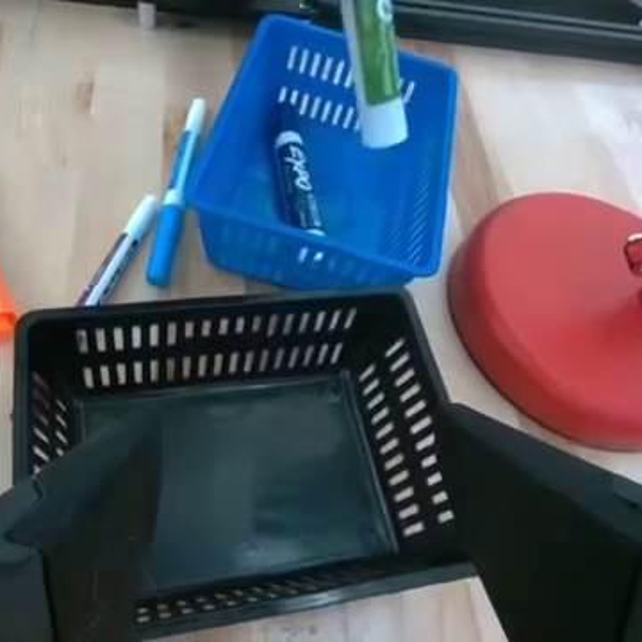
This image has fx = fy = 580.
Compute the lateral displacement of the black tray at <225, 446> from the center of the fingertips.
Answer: left: 0.8in
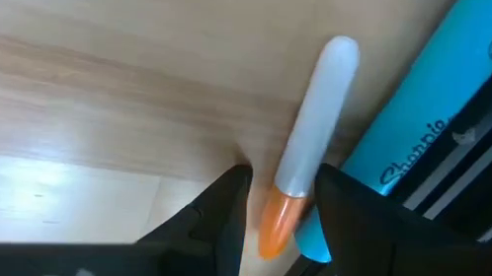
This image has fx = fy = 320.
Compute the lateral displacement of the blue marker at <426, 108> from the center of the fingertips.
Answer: right: 1.4in
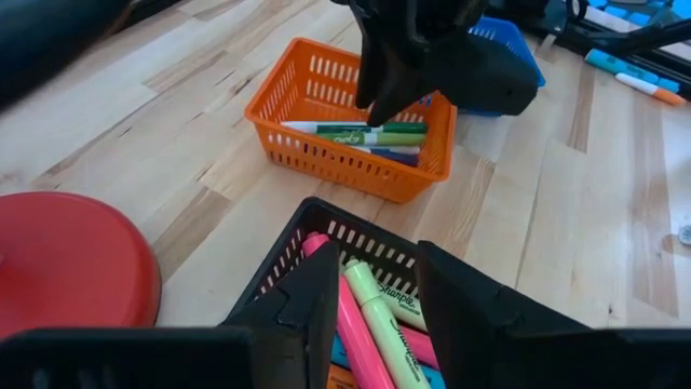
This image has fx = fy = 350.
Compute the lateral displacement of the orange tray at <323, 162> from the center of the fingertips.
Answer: left: 1.2in
